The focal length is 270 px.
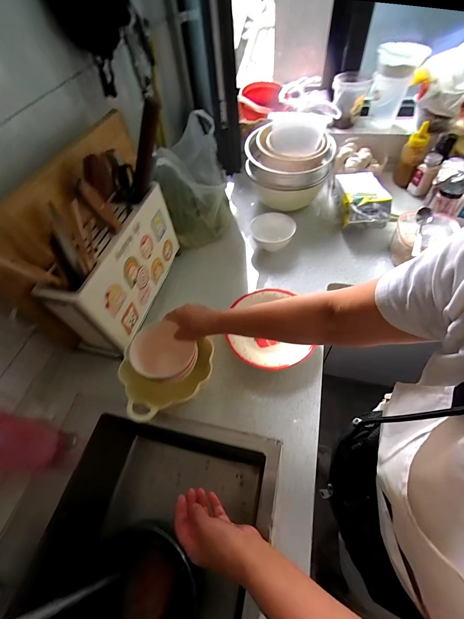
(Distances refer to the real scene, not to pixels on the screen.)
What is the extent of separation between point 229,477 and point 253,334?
415 mm

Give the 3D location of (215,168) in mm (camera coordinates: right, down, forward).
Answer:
(-46, -382, 742)

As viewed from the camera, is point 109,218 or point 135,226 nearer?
point 109,218

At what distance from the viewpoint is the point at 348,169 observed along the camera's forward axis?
89.1cm

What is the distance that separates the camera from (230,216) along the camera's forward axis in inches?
35.09

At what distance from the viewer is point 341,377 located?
1.258m

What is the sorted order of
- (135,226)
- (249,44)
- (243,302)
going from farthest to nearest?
(249,44)
(243,302)
(135,226)

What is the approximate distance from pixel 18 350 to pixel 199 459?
473 mm

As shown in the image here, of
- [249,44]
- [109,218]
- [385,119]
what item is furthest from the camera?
[249,44]

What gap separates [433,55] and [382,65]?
16.1 centimetres

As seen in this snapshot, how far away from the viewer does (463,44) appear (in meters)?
0.779

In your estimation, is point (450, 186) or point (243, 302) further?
point (450, 186)

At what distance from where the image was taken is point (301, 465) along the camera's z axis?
499 mm

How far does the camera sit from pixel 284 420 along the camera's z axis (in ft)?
1.775

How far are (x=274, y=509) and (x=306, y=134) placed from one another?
1.066 metres

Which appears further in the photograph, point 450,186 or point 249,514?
point 450,186

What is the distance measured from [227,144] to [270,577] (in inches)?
34.36

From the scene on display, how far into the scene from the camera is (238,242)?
3.177 feet

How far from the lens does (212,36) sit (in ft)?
1.822

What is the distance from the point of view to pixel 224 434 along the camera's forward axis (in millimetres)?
536

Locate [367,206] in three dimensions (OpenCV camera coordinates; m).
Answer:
(0.371, -0.281, 0.747)

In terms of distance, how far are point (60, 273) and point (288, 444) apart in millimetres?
500

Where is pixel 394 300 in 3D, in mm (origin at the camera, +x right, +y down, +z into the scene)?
(165, -9, 276)
